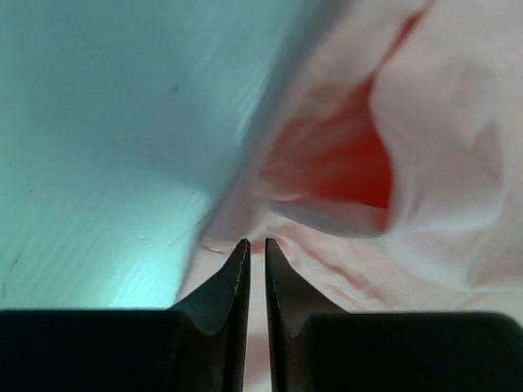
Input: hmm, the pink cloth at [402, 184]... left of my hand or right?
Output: Right
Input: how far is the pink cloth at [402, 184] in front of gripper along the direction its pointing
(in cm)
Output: Approximately 2.0 cm
